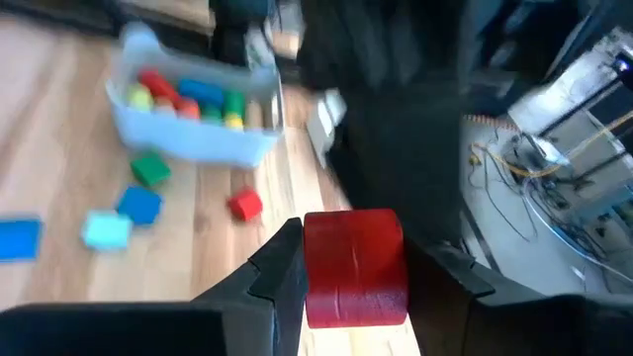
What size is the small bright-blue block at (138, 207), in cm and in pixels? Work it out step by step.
Real size ≈ 3.4 cm
Edges: (132, 219), (147, 190)
Apparent size = √((147 − 132)² + (219 − 190)²) = 33 px
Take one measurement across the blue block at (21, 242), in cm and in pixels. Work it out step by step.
Real size ≈ 3.5 cm
Edges: (21, 220), (21, 259)
Apparent size = 259 − 220 = 39 px
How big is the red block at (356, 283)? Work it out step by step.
Real size ≈ 3.4 cm
Edges: (354, 210), (358, 326)
Apparent size = √((358 − 354)² + (326 − 210)²) = 116 px
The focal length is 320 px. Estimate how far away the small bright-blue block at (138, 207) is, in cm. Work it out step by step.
Distance = focal length × real size ÷ apparent size = 320 × 3.4 ÷ 33 = 33.0 cm
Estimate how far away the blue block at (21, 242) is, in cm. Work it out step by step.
Distance = focal length × real size ÷ apparent size = 320 × 3.5 ÷ 39 = 28.7 cm
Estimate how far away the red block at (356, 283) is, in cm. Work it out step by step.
Distance = focal length × real size ÷ apparent size = 320 × 3.4 ÷ 116 = 9.4 cm
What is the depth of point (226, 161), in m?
0.424
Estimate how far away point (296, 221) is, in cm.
11.0
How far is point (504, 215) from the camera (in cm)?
229.2
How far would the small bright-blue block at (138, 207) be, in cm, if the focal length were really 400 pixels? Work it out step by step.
Distance = focal length × real size ÷ apparent size = 400 × 3.4 ÷ 33 = 41.2 cm
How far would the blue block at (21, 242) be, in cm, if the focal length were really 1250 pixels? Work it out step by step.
Distance = focal length × real size ÷ apparent size = 1250 × 3.5 ÷ 39 = 112.2 cm
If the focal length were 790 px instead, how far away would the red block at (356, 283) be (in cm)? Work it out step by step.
Distance = focal length × real size ÷ apparent size = 790 × 3.4 ÷ 116 = 23.2 cm
